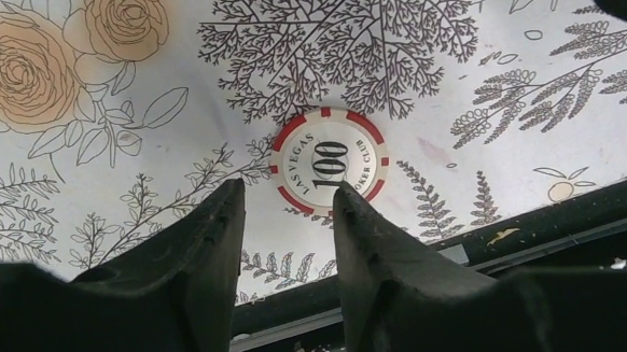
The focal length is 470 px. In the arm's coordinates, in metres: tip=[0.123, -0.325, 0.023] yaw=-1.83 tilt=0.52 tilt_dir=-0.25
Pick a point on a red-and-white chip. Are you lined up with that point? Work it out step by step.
Red-and-white chip: at (330, 151)
Spot straight below the gripper: (286, 171)
Offset right in the picture: about 0.014 m
Offset up in the picture: about 0.008 m
Picture right, in the arm's axes = (cos(yaw), sin(yaw)) = (cos(-1.83), sin(-1.83)) = (-0.256, -0.967)
Picture up, in the arm's axes = (-sin(yaw), cos(yaw)) = (0.967, -0.256)
Move = offset right * picture right + offset up * picture up = 0.014 * (-0.256, -0.967) + 0.008 * (0.967, -0.256) = (0.004, -0.016) m
New position = tip + move = (0.123, -0.325) + (0.004, -0.016) = (0.127, -0.341) m
Length of the move = sqrt(0.004^2 + (-0.016)^2) = 0.016 m
Lined up (within 0.02 m)? 0.016 < 0.02, so yes
